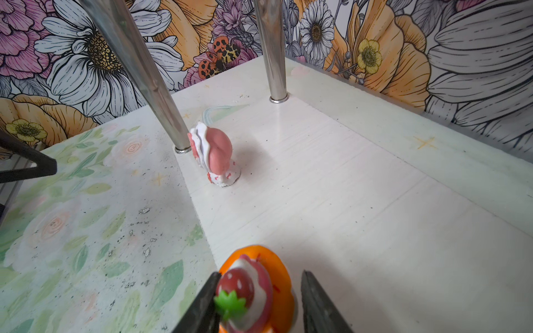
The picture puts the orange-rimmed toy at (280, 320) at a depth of 0.089 m.
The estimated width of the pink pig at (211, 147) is 0.036 m.
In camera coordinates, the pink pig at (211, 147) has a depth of 0.165 m.
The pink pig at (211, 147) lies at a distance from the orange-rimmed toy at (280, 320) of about 0.128 m.
